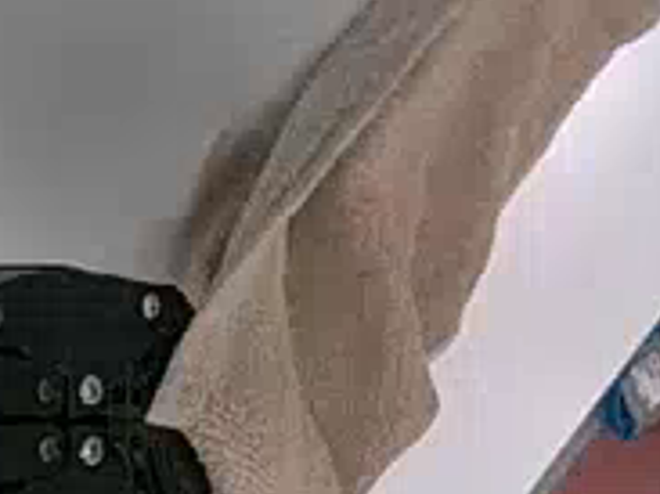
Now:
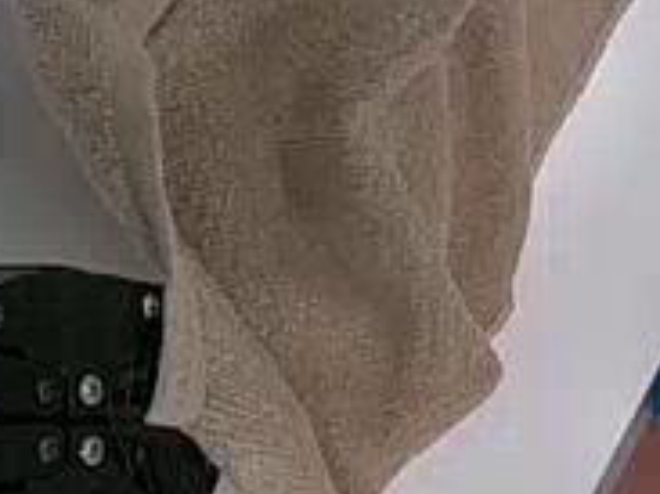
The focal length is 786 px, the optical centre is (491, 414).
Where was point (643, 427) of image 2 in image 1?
[591, 436]
